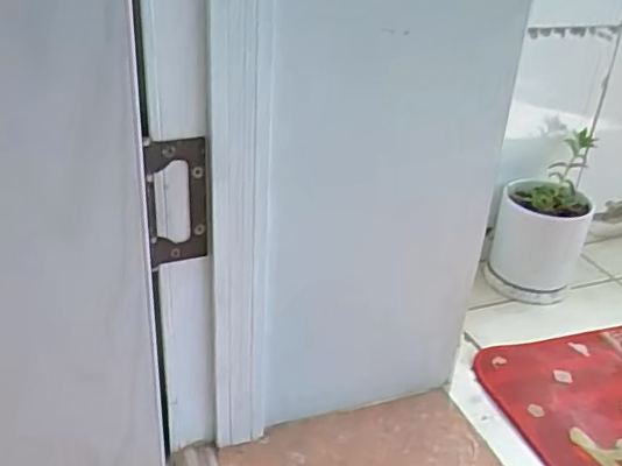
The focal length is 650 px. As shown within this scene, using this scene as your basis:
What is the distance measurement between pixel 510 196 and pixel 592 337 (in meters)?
0.223

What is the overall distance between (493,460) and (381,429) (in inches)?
4.30

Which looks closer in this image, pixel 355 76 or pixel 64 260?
pixel 64 260

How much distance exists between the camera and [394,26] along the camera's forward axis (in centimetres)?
49.9

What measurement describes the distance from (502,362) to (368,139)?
1.175 feet

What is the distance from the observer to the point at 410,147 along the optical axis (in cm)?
62.5

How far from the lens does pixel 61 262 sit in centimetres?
43.6

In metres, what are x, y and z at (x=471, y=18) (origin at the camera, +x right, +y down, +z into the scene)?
(0.125, -0.168, 0.507)

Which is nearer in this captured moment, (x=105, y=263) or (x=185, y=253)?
(x=105, y=263)

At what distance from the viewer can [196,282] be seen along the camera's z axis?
1.730 ft

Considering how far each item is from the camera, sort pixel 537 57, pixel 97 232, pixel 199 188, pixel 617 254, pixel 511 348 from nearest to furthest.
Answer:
pixel 97 232 → pixel 199 188 → pixel 511 348 → pixel 537 57 → pixel 617 254

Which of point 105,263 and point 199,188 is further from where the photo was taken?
point 199,188

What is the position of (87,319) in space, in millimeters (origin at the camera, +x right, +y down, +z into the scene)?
(-156, 60, 453)

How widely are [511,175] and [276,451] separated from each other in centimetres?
56.9

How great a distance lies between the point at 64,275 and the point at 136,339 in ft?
0.225

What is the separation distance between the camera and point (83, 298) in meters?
0.448

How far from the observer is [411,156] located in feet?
2.076

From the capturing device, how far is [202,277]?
527mm

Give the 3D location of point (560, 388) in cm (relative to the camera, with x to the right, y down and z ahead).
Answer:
(30.0, 18.7, 78.1)

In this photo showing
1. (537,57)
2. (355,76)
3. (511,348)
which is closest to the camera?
(355,76)

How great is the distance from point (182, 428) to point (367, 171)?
30.0 cm

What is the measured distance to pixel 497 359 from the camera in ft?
2.634

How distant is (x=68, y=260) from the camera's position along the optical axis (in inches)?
17.17
